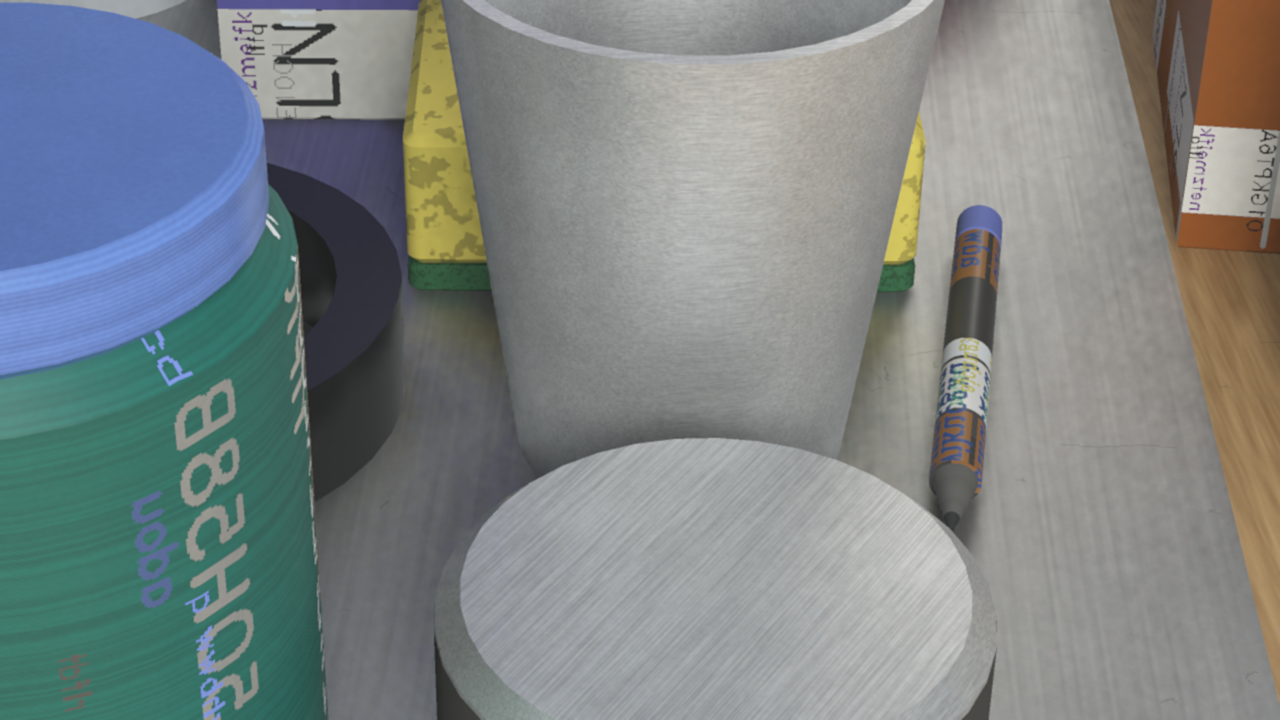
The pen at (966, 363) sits 50.3 cm from the camera.
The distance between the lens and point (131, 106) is 35.0 cm.
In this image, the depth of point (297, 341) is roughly 36.0 cm.
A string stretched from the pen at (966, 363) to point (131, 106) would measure 20.1 cm.
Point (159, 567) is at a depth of 34.3 cm.
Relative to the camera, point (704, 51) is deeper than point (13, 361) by 17.4 cm.
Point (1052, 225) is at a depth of 56.4 cm.
